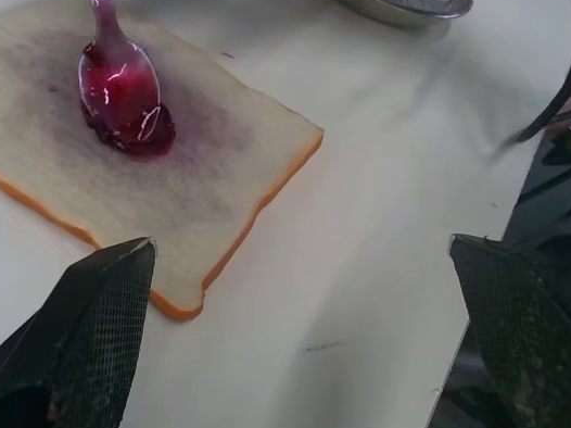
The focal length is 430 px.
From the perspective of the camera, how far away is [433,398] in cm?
14.6

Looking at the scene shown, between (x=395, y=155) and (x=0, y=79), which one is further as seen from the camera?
(x=395, y=155)

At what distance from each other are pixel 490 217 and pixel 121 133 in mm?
173

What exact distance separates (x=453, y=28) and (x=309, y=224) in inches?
9.67

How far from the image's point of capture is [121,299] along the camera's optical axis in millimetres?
77

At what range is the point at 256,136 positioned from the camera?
0.586 ft

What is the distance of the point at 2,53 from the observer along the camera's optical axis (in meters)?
0.164

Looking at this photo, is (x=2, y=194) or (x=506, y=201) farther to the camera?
(x=506, y=201)

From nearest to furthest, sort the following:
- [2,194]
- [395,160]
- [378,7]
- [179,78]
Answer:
1. [2,194]
2. [179,78]
3. [395,160]
4. [378,7]

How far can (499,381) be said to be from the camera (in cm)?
8.3

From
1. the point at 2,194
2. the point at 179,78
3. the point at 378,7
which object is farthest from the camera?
the point at 378,7

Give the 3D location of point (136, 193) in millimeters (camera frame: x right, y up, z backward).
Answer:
(-50, 7, -143)

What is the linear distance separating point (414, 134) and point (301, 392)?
154 millimetres

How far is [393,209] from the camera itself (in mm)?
193

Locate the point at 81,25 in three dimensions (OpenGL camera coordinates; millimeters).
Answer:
(-89, 83, -184)

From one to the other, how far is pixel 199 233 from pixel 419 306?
8.8 cm

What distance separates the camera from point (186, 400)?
120 mm

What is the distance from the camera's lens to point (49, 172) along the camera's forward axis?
0.454 feet

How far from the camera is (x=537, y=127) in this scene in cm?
26.1

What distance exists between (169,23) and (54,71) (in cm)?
7.3

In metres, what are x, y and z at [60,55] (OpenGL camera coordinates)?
(-0.091, 0.064, -0.170)

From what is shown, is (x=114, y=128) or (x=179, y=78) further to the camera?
(x=179, y=78)

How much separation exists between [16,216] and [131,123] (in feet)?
0.160
